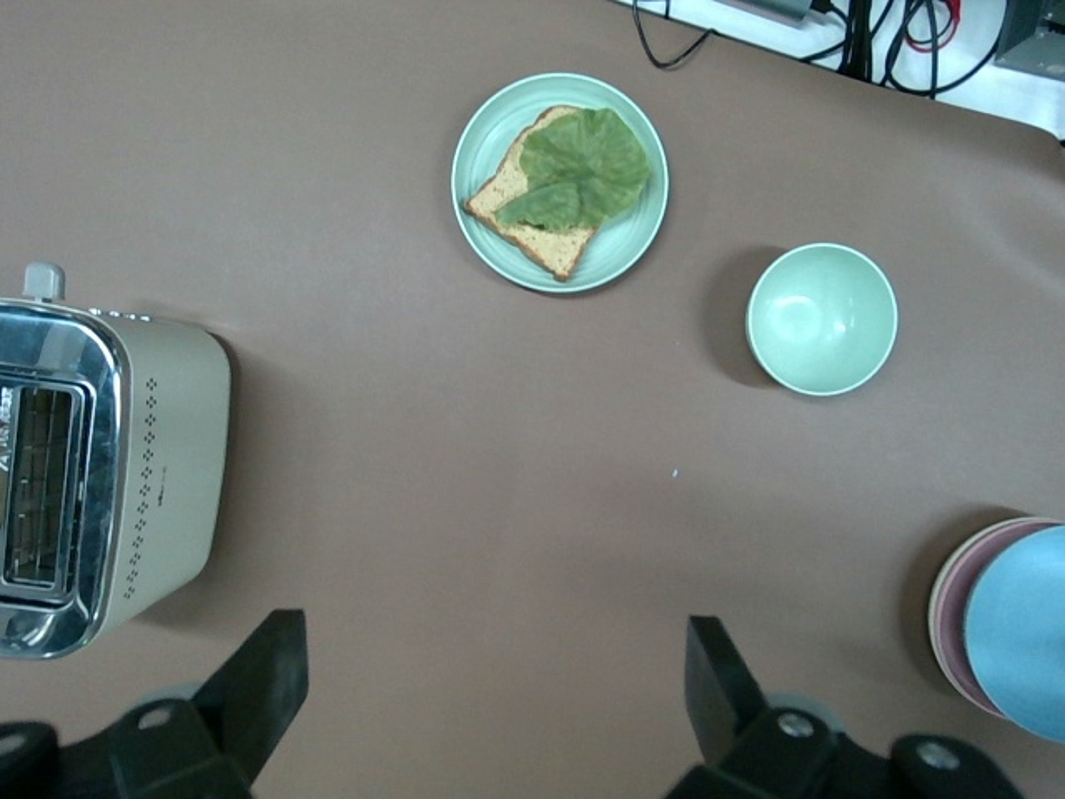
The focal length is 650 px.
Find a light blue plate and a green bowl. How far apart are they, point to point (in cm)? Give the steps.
Light blue plate: pixel (516, 107), depth ≈ 60.2 cm
Green bowl: pixel (822, 312), depth ≈ 60.9 cm
Difference in the image plane ≈ 34.7 cm
Depth difference = 60.9 - 60.2 = 0.7 cm
Straight-line distance = √(difference in the image plane² + depth difference²) = √(34.7² + 0.7²) = 34.7 cm
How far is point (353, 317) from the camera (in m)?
0.62
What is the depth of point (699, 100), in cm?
61.4
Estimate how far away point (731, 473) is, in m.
0.63
